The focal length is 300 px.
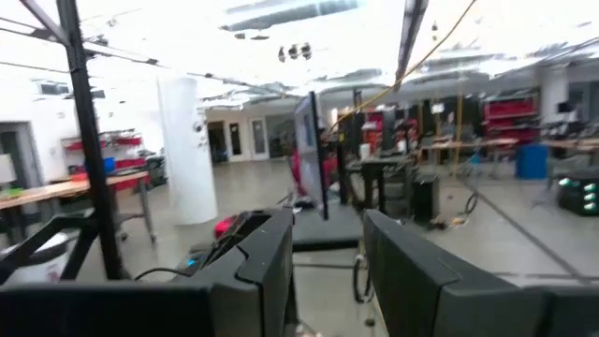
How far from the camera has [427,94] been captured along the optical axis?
547.8cm

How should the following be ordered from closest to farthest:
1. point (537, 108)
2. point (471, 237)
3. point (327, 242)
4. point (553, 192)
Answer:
point (327, 242), point (471, 237), point (553, 192), point (537, 108)

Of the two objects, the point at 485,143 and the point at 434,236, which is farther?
the point at 485,143

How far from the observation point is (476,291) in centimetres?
5.1

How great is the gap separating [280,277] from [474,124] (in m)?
6.343

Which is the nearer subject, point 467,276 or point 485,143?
point 467,276

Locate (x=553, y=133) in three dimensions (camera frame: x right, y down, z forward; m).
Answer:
(4.195, -0.596, 4.963)

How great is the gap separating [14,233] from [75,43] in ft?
10.834

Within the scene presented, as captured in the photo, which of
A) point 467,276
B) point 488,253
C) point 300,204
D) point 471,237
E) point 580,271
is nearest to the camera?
point 467,276

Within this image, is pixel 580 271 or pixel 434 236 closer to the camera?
pixel 580 271

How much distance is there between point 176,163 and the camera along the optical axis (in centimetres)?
441.6

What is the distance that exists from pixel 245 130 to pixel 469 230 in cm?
379.5

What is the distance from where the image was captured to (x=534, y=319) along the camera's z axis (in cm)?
3.7

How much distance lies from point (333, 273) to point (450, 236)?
148.7cm

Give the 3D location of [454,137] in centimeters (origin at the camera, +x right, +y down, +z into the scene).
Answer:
(285.2, -59.6, 557.1)

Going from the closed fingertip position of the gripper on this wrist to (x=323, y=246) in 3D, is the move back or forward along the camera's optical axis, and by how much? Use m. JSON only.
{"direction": "forward", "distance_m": 1.052}

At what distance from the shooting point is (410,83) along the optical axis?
5433 millimetres

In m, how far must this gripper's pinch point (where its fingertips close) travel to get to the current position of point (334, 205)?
1.511

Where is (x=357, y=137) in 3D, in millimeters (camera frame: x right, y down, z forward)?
(773, -437, 4103)

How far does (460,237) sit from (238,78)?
3891 mm

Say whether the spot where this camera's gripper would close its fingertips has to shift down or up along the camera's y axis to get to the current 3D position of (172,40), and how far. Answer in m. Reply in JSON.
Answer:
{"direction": "up", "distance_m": 1.710}

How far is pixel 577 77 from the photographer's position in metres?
4.748

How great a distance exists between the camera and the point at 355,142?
400.7 cm

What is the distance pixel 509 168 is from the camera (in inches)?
216.11

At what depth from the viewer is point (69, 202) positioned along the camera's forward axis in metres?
3.372

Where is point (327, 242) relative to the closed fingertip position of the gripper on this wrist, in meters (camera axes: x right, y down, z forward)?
(0.094, 0.262, 1.049)

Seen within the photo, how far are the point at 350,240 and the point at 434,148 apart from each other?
512.6cm
